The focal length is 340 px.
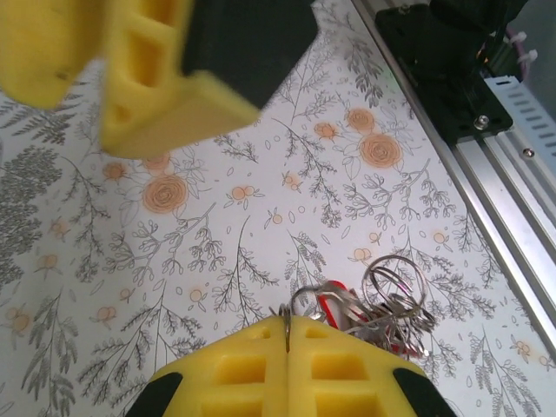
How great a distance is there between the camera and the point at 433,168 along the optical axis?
31.2cm

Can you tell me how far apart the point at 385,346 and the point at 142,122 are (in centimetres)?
22.4

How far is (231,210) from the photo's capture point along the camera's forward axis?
11.49 inches

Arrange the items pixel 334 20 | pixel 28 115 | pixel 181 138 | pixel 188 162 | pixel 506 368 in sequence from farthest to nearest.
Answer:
1. pixel 334 20
2. pixel 28 115
3. pixel 188 162
4. pixel 506 368
5. pixel 181 138

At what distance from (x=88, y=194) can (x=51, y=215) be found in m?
0.034

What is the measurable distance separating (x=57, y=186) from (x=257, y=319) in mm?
217

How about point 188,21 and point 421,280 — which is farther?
point 421,280

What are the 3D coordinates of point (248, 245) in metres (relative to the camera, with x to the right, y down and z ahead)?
(-0.027, 0.030, 0.278)

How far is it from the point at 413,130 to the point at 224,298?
238mm

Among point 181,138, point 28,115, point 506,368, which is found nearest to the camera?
point 181,138

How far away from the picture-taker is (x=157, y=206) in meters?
0.294

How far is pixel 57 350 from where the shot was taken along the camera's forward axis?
0.788 feet

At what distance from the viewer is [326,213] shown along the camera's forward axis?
291 millimetres

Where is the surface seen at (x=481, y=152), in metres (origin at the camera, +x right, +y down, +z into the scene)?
(0.192, -0.054, 0.322)

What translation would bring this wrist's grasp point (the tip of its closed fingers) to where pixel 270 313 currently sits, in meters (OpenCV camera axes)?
(-0.010, 0.044, 0.159)

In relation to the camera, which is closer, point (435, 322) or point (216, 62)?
point (216, 62)

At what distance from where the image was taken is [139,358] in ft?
0.782

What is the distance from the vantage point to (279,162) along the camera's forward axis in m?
0.314

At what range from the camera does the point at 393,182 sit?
305 mm

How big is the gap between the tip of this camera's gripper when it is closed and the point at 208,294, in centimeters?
17.8

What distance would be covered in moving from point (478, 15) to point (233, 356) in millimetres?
334

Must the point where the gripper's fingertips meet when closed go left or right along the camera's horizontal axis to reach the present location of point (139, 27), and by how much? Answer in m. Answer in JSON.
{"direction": "left", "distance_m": 0.031}

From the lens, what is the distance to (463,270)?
0.879ft

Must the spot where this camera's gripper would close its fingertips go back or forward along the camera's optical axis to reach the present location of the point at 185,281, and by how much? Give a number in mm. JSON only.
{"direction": "forward", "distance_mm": 170}

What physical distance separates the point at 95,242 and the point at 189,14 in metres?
0.262

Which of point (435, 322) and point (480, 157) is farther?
point (480, 157)

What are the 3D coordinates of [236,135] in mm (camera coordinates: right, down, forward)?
(-43, -71, 329)
